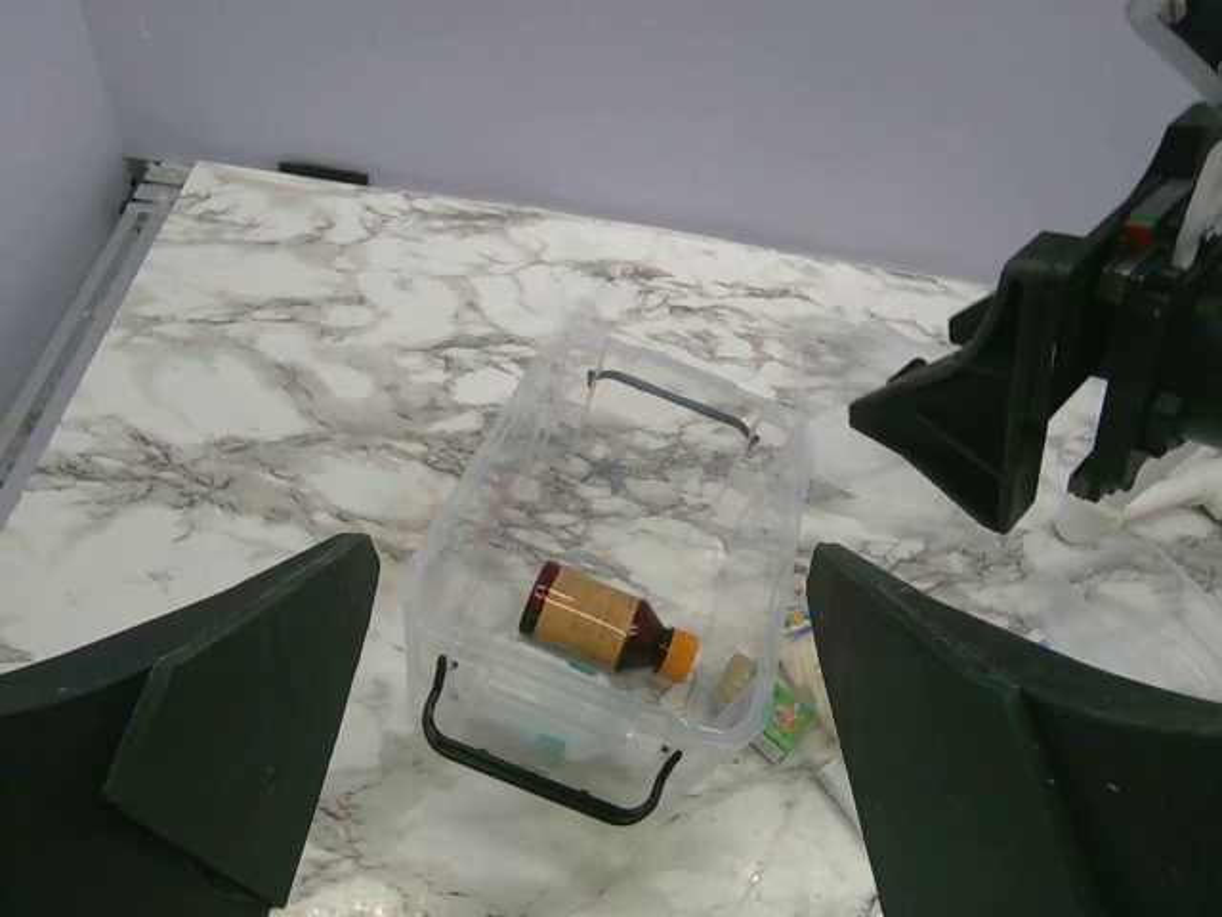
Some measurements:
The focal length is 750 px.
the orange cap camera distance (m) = 0.41
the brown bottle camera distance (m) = 0.41
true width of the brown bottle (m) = 0.04
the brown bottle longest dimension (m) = 0.10
